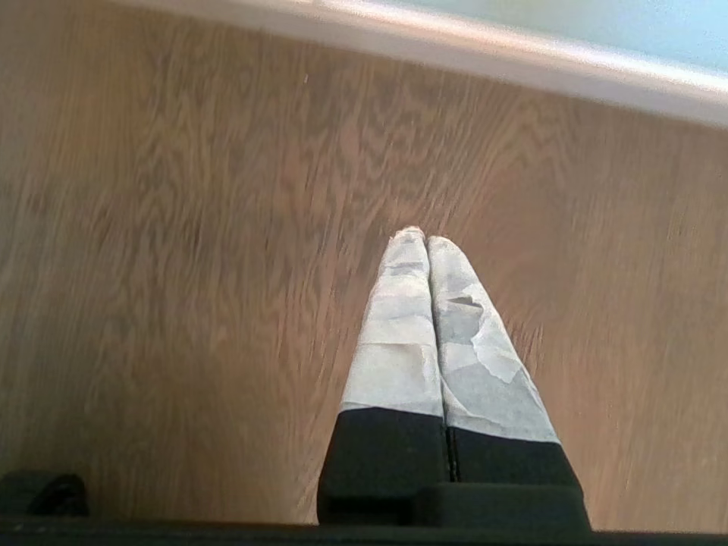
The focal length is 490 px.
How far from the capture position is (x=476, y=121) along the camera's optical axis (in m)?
0.577

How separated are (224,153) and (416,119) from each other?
0.231m

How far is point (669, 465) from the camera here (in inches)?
22.59

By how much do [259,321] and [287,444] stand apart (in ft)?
0.483

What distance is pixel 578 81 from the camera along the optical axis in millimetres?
553

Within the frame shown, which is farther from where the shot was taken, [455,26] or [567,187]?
[567,187]

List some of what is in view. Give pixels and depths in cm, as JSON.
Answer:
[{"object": "floor", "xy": [117, 227], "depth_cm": 57.8}]

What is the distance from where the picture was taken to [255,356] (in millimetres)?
575

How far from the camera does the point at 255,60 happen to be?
58.1 cm

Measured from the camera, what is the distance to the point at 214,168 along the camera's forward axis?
22.80 inches

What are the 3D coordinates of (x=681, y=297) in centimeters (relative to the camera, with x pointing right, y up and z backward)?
(38.4, -3.0, -57.3)

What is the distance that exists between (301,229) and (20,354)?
1.181 feet

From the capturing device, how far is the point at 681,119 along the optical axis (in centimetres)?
57.2

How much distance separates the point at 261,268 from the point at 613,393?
17.54 inches

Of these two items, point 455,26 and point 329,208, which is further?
point 329,208

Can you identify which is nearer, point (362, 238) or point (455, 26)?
point (455, 26)

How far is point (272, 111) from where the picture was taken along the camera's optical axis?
22.85 inches

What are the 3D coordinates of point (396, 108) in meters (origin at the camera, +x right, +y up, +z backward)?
(0.039, 0.196, -0.579)
